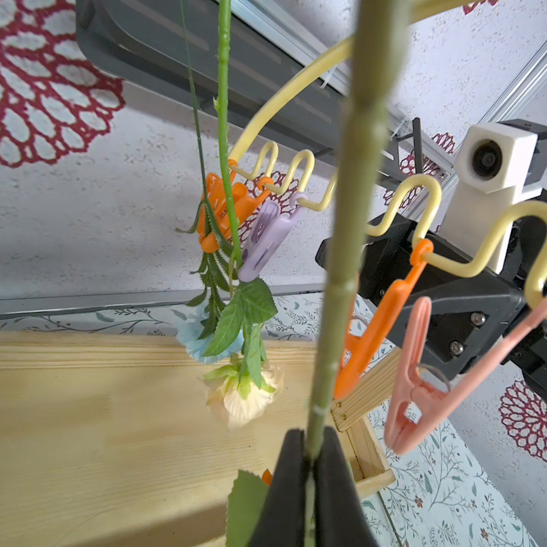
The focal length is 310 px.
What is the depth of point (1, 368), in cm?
32.2
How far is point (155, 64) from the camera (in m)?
0.221
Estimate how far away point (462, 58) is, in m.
0.535
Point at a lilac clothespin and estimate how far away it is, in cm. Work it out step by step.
Position in the image: (273, 224)
Edges: (238, 277), (279, 212)
Apparent span = √((279 − 238)² + (277 − 212)²) = 77 px
Real span ≈ 5.4 cm
Distance from the camera = focal length × real span / apparent span = 310 × 5.4 / 77 = 21.7 cm
